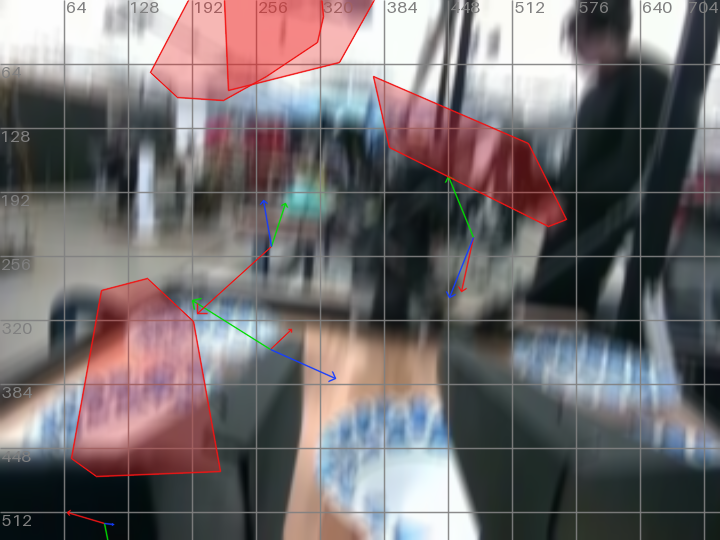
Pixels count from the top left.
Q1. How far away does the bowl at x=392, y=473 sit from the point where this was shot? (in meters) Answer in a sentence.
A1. In camera coordinates, the bowl at x=392, y=473 has a depth of 0.42m.

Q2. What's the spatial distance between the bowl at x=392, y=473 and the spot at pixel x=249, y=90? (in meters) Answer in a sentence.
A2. Measured point to point, the bowl at x=392, y=473 and the spot at pixel x=249, y=90 are 5.14m apart.

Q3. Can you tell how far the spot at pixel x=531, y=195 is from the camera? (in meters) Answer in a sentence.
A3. In this image, the depth of the spot at pixel x=531, y=195 is roughly 1.61m.

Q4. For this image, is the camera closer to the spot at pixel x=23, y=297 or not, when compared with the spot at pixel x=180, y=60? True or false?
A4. true

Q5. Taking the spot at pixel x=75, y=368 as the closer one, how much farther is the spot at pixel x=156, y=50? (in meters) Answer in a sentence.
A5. Relative to the camera, the spot at pixel x=156, y=50 is deeper than the spot at pixel x=75, y=368 by 4.22m.

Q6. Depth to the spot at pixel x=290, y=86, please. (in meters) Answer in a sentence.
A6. Seen from the camera, the spot at pixel x=290, y=86 lies at a depth of 4.95m.

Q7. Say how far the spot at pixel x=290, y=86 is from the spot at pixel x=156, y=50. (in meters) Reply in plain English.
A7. Straight-line distance, the spot at pixel x=290, y=86 to the spot at pixel x=156, y=50: 1.37m.

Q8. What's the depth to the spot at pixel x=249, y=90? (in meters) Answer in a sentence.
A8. The estimated depth of the spot at pixel x=249, y=90 from the camera is 4.99m.

